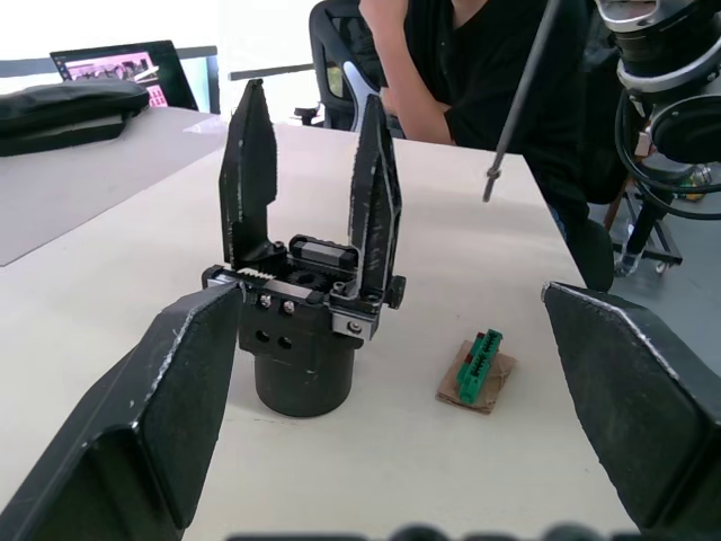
Q1. Check whether pixel 506,356 lies at a greater depth than the seated person @ 473,67. Answer yes or no.
A1. No.

Q2. quick check: pixel 274,257 or pixel 702,370 closer to cam?
A2. pixel 702,370

Q3. Does pixel 178,416 appear closer to the camera than pixel 312,399 in this picture? Answer yes or no.
A3. Yes.

Q4. Can you tell how far pixel 427,348 is from the camera, in centimeters?
A4. 24.8

Q5. From the camera, how far is pixel 353,280, in centimeters?
A5. 18.2

